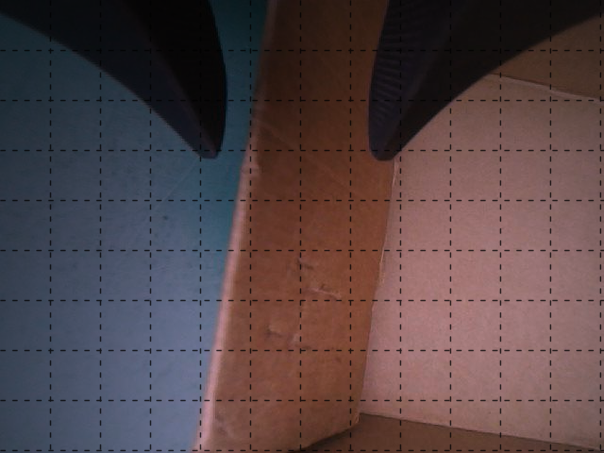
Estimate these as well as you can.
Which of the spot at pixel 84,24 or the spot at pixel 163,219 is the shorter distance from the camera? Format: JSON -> {"estimate": "spot at pixel 84,24"}
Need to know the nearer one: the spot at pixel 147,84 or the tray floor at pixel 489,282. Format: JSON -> {"estimate": "spot at pixel 147,84"}
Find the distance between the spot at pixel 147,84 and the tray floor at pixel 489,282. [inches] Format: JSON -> {"estimate_in": 7.7}
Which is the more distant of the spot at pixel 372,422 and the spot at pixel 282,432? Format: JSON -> {"estimate": "spot at pixel 372,422"}
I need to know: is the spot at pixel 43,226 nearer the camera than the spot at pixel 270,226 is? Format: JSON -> {"estimate": false}
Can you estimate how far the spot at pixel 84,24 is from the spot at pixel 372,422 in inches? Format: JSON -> {"estimate_in": 7.6}
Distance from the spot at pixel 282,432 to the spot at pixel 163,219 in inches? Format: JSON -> {"estimate_in": 4.6}
